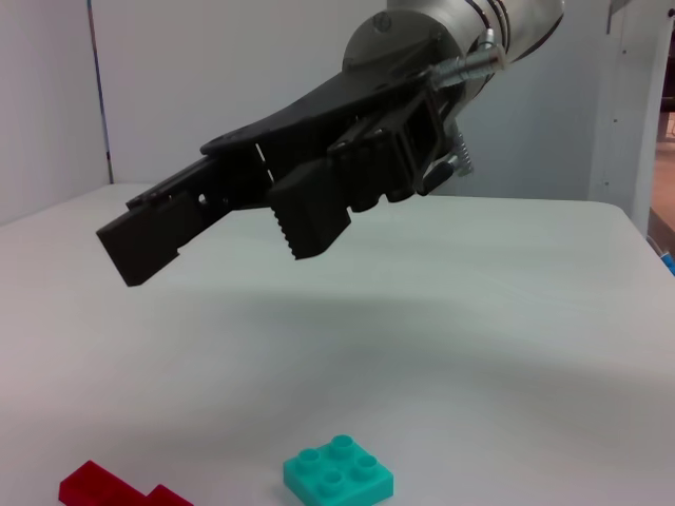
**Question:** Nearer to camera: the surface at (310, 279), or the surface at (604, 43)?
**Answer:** the surface at (310, 279)

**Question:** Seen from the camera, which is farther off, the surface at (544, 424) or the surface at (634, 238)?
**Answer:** the surface at (634, 238)

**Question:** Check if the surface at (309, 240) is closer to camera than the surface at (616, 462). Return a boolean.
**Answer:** true

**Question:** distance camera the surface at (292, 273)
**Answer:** approx. 496 millimetres

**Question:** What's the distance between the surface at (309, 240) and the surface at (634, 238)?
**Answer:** approx. 474 millimetres

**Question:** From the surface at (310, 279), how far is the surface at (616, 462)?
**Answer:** approx. 260 millimetres

